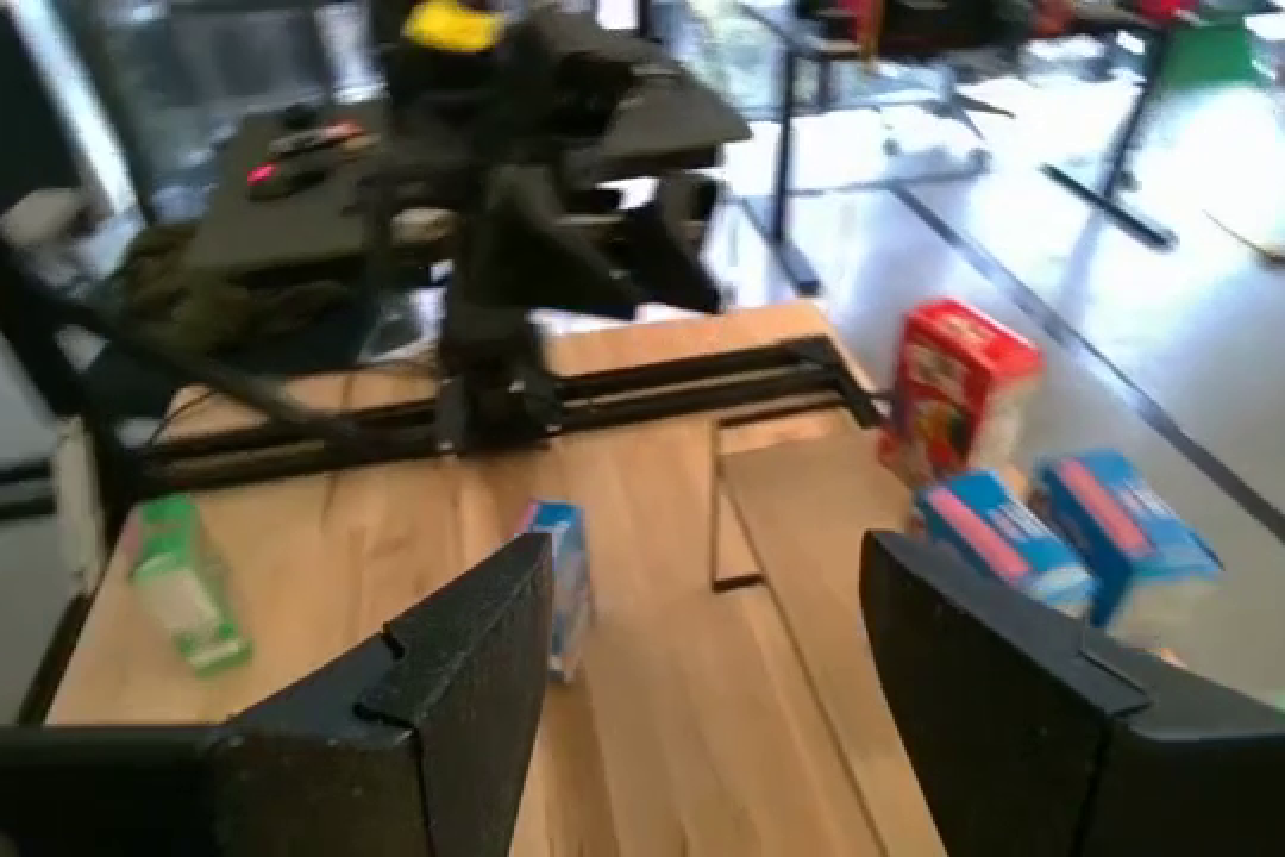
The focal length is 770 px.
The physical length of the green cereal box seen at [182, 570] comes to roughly 5.6 inches.
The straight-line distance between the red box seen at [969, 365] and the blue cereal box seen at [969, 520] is 5.3 inches.
